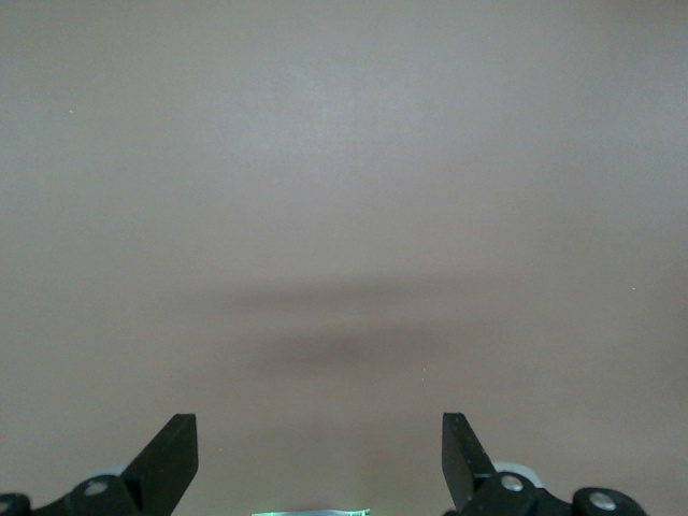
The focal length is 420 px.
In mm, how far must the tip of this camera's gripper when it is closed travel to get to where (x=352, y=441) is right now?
539

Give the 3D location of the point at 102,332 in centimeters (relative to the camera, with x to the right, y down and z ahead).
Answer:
(-36.3, 10.4, 61.3)

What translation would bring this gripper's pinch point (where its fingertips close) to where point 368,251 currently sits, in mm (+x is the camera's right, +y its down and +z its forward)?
(40, -79, 438)

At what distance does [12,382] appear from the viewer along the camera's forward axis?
2.043ft

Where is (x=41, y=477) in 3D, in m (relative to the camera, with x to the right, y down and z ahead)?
(-0.483, 0.340, 0.653)

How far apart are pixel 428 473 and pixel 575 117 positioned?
1.911 ft

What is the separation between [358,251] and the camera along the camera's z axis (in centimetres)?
60.1

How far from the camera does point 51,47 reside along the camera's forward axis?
541 mm

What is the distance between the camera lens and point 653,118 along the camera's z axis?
579 millimetres

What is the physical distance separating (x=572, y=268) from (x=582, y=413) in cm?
23.9

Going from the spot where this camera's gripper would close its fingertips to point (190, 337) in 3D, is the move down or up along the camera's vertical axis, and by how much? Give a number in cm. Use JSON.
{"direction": "down", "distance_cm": 4.8}

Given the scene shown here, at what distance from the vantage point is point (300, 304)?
24.15 inches

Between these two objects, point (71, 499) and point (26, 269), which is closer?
point (71, 499)

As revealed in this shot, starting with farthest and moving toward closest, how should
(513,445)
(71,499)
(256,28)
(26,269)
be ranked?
(513,445) → (26,269) → (256,28) → (71,499)

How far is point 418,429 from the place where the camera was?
2.150 ft

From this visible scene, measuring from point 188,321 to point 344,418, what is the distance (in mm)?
280

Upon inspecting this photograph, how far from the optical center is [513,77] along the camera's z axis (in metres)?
0.564

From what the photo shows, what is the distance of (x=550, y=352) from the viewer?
0.638m

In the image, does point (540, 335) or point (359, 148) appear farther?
point (540, 335)

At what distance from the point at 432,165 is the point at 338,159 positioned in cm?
13.2

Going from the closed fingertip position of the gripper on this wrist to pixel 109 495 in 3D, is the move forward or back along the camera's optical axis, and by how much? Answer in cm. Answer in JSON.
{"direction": "back", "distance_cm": 6.3}

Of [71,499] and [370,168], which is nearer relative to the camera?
[71,499]

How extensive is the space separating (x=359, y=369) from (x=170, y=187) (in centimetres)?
38.0

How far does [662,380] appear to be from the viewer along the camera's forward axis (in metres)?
0.651

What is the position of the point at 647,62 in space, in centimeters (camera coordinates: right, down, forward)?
(41.0, -27.3, 56.5)

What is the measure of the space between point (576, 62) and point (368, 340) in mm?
484

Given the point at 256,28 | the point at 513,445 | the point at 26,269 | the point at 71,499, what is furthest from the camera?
the point at 513,445
